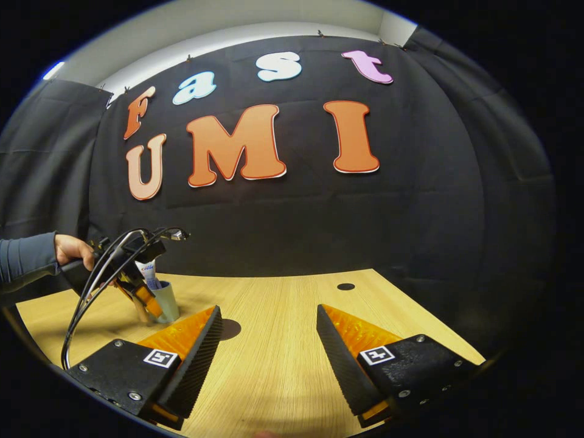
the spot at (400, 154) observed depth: 21.3 inches
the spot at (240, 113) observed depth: 23.0 inches
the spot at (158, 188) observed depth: 26.0 inches
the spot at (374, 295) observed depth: 16.8 inches
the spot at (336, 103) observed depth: 21.5 inches
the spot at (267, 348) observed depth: 10.1 inches
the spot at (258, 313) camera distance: 15.2 inches
